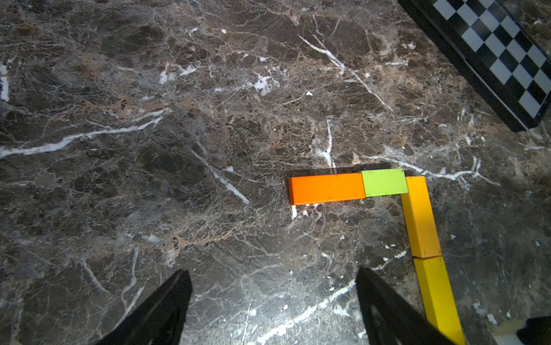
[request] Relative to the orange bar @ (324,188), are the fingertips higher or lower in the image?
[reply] lower
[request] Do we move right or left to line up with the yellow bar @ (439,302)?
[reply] right
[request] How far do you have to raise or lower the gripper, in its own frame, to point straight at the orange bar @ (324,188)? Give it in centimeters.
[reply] down by 3.2
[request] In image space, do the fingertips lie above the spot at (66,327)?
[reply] yes
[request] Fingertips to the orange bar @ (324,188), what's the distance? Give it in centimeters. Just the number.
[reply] 14.2
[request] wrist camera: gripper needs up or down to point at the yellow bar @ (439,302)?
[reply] down
